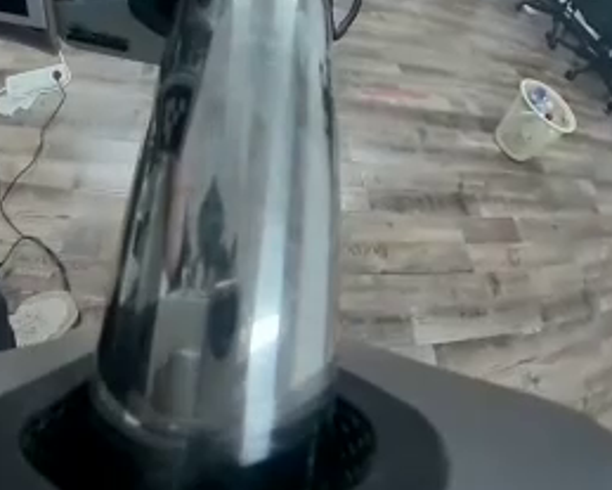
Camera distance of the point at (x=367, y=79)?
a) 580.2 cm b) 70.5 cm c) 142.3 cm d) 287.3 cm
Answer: c
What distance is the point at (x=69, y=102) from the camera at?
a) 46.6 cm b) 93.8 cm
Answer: b
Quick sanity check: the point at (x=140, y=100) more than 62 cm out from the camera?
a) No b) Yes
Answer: b
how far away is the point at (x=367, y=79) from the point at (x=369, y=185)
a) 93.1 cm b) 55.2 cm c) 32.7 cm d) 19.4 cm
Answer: b
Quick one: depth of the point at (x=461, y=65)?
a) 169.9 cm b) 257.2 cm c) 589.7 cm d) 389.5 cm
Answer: a
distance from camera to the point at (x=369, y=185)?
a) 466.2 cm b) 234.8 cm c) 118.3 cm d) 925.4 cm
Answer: c
